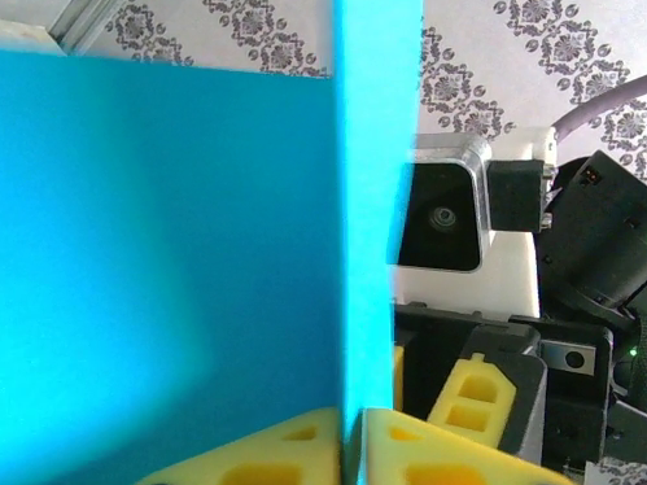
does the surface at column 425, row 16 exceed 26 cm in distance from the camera yes
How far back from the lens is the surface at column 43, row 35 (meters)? about 0.682 m
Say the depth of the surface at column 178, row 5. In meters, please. about 0.716 m
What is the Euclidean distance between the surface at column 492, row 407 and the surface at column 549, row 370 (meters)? about 0.051 m
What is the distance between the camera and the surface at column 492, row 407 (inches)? about 5.3 in
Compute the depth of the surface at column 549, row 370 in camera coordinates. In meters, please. about 0.174 m
